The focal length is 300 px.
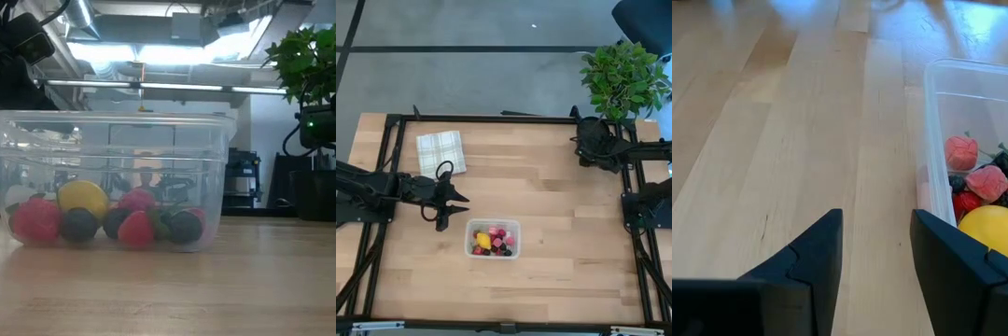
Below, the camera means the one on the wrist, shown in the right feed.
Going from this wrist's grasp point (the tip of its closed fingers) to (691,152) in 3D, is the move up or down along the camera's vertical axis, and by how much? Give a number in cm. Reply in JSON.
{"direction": "up", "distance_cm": 3.4}

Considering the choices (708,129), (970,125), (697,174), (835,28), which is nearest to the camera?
(697,174)

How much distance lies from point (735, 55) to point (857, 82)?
15.8 cm

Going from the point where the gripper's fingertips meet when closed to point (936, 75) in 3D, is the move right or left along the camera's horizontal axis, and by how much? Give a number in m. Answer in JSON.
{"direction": "right", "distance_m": 0.081}

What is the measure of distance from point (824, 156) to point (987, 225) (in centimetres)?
15.1

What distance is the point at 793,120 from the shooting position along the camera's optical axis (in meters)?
0.316

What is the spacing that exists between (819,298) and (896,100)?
1.014 feet

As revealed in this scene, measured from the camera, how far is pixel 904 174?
282 mm

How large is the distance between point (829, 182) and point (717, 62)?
0.732ft

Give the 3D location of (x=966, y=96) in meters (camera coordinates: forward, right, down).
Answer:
(0.308, 0.130, -0.073)

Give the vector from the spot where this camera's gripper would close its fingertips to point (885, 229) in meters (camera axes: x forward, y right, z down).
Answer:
(0.136, 0.025, 0.030)

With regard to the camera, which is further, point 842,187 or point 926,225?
point 842,187

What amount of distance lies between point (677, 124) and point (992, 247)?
0.299m

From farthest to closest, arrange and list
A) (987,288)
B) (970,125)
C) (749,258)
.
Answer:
(970,125) → (749,258) → (987,288)

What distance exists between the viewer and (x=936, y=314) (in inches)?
3.15

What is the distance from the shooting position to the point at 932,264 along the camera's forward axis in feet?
0.267

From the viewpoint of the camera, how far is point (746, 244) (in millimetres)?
227

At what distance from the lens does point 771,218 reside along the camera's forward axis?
242 mm

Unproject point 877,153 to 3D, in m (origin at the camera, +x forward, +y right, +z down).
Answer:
(0.296, 0.036, -0.014)

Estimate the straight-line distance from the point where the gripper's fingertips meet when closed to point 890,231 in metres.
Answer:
0.142

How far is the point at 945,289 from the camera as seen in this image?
0.243ft

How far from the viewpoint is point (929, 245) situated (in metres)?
0.083

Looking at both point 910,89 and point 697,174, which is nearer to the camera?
point 697,174

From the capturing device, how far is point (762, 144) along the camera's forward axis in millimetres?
292

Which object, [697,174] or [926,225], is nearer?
[926,225]

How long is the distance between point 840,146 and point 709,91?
161mm

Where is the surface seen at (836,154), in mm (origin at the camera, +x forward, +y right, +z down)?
(291, -3, -13)
